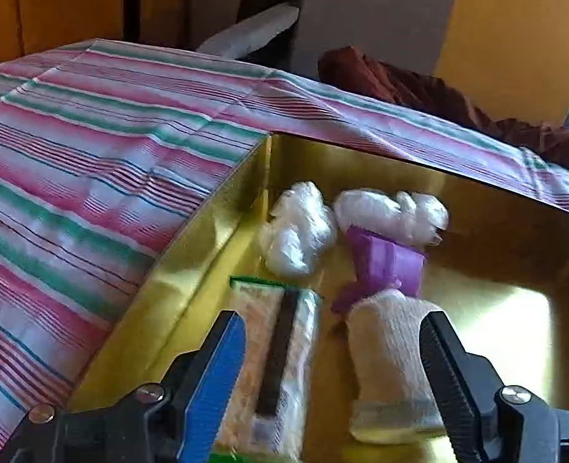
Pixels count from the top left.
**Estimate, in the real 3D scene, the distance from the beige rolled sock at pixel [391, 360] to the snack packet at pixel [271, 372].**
approx 54 millimetres

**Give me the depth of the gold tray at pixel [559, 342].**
Approximately 213 millimetres.

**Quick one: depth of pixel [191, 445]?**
Pixel [191, 445] sits about 72 millimetres away.

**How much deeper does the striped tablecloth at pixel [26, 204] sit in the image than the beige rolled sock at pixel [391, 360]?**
Around 115 millimetres deeper.

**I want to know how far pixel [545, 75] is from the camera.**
Depth: 740 millimetres.

